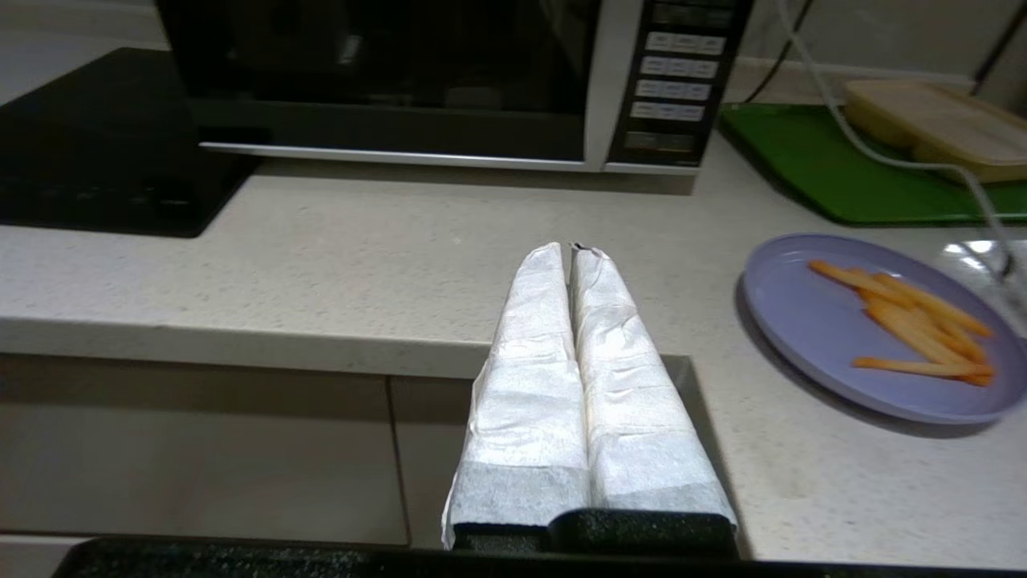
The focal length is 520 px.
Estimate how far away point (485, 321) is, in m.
0.372
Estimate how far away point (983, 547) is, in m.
0.275
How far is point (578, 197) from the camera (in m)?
0.508
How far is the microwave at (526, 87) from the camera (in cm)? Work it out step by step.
Physical size ≈ 47.0 cm
Edges: (185, 87), (724, 87)
Apparent size = 724 - 185 = 539 px
Depth = focal length × physical size / apparent size = 520 × 47.0 / 539 = 45.3 cm
